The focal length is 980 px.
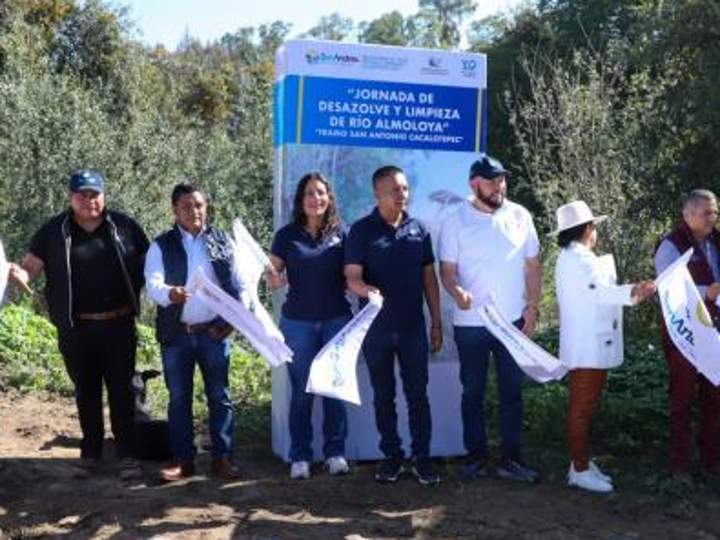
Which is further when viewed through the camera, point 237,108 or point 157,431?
point 237,108

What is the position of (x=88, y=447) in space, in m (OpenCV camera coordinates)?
(-1.87, 1.23, 6.77)

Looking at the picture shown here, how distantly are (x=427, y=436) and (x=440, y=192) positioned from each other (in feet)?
5.64

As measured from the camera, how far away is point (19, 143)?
52.7 ft

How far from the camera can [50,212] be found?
15799 millimetres

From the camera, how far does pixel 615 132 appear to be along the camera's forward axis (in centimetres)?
1400

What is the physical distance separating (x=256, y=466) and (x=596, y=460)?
7.89ft

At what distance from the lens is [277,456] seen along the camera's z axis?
6.98m

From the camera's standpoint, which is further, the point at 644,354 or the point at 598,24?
the point at 598,24

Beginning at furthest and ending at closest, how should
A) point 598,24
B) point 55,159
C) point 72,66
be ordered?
point 598,24 → point 72,66 → point 55,159

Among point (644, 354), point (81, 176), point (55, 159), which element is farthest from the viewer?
point (55, 159)

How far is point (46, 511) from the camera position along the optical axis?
5699 mm

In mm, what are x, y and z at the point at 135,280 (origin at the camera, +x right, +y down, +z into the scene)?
(-1464, 68, 6454)

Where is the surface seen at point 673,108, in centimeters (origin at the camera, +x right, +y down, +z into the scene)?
(323, -166, 1000)

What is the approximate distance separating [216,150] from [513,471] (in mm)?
15634

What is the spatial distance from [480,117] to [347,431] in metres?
2.38

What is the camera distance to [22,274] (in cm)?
624

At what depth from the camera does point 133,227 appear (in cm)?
653

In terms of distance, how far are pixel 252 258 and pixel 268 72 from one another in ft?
86.6

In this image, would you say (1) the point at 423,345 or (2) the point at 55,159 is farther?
(2) the point at 55,159

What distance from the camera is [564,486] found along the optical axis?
618 cm

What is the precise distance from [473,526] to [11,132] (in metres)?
13.1

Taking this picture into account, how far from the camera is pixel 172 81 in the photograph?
27171 millimetres
